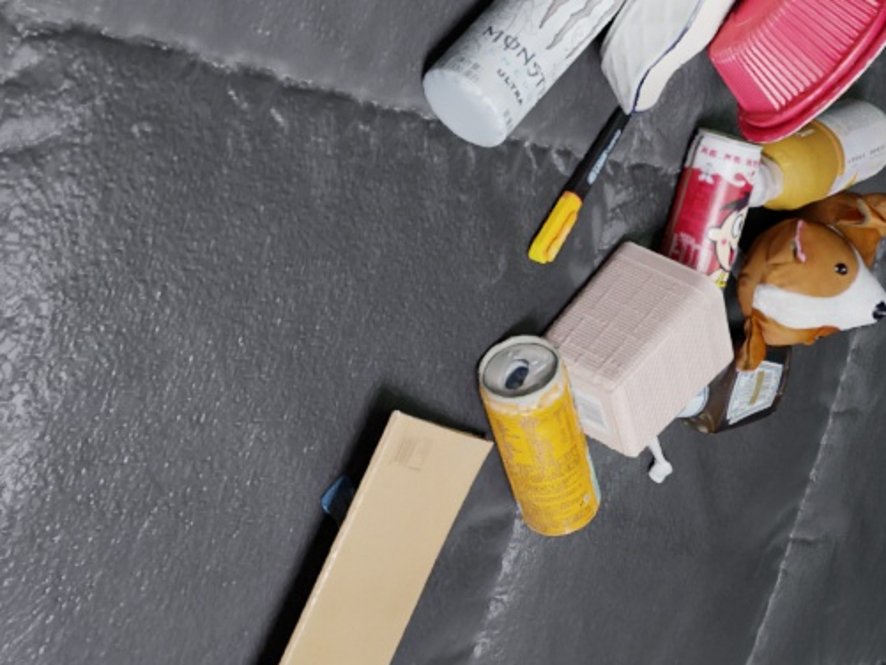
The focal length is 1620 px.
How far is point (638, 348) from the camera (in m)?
1.077
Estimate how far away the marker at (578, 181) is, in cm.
107.7
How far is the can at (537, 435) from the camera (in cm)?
108.4
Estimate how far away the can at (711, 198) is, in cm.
118.9
